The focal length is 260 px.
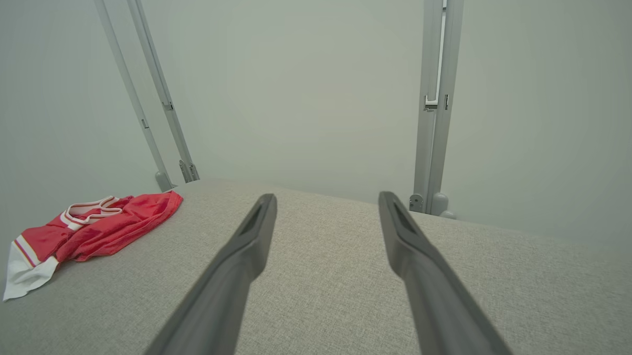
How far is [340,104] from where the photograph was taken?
27.94 inches

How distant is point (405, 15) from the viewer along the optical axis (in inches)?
21.71

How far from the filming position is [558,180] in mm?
542

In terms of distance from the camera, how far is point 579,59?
0.451 meters

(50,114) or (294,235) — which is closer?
(294,235)

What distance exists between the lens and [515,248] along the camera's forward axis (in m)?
0.327

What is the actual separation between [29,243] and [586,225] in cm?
106.0

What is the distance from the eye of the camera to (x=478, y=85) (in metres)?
0.549

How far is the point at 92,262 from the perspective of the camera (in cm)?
38.9

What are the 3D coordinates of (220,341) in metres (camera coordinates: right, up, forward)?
(-0.022, -0.038, 0.058)

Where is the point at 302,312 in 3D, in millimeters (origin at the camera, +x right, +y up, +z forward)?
(-14, -141, 267)

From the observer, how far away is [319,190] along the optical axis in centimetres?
87.2

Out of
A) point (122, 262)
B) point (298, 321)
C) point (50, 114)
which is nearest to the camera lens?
point (298, 321)

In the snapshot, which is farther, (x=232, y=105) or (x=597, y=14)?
(x=232, y=105)

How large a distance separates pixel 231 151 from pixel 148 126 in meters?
0.333

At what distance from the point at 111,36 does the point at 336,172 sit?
0.888m

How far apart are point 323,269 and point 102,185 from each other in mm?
954

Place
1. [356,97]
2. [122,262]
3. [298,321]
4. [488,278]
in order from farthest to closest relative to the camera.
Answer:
1. [356,97]
2. [122,262]
3. [488,278]
4. [298,321]

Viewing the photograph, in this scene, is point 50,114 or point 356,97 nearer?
point 356,97

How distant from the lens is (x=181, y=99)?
40.60 inches

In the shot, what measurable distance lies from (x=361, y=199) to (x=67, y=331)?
0.685 meters

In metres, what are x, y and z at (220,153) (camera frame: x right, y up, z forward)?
(-0.390, 0.095, 1.058)

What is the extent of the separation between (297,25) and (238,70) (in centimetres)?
25.9
